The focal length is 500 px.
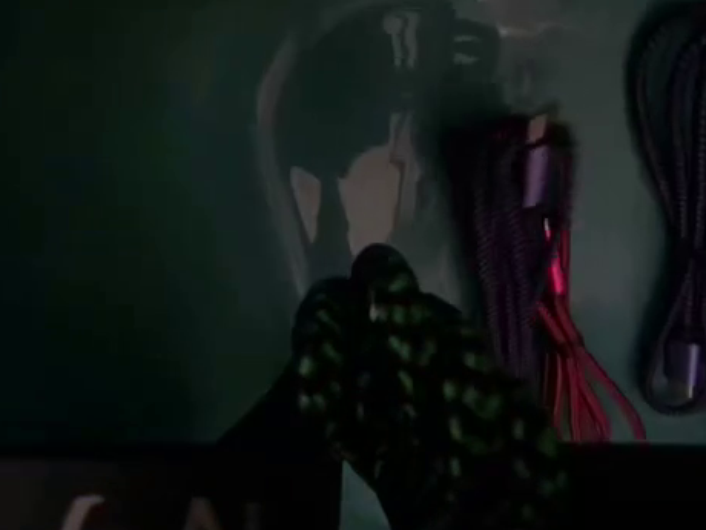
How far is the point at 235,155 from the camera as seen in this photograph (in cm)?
13.9

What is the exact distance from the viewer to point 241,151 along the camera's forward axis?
0.453 ft

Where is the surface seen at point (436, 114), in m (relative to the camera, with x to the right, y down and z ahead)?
(0.024, -0.043, 0.144)

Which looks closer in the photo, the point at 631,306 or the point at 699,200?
the point at 699,200

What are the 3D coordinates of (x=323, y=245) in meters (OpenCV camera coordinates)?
(-0.010, -0.006, 0.157)

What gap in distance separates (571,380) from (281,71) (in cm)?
15.6

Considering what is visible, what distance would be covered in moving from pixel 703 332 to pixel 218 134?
19.1 centimetres

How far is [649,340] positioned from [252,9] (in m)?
0.18

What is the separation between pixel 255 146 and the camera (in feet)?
0.45

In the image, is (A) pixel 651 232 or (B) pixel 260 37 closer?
(B) pixel 260 37

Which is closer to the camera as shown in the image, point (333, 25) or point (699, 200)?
point (333, 25)

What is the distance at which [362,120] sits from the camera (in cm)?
14.1

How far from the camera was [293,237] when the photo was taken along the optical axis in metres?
0.15

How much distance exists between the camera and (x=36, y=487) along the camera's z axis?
3.2 centimetres

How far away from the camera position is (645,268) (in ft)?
0.59

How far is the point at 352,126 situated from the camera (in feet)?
0.46

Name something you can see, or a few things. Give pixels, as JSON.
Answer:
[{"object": "magenta cable", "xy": [533, 277]}, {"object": "purple cable", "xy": [691, 215]}]

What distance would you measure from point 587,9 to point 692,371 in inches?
5.89
